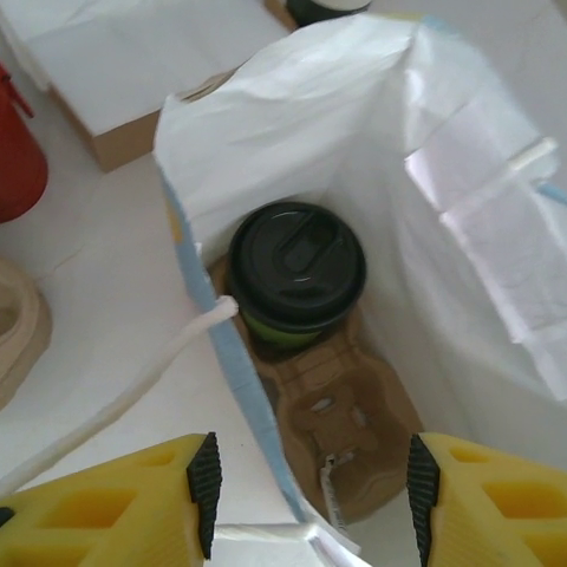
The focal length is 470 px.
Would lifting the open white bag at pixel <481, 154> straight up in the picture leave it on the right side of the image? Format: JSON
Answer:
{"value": "yes"}
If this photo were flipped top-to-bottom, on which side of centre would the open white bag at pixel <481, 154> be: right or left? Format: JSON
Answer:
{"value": "right"}
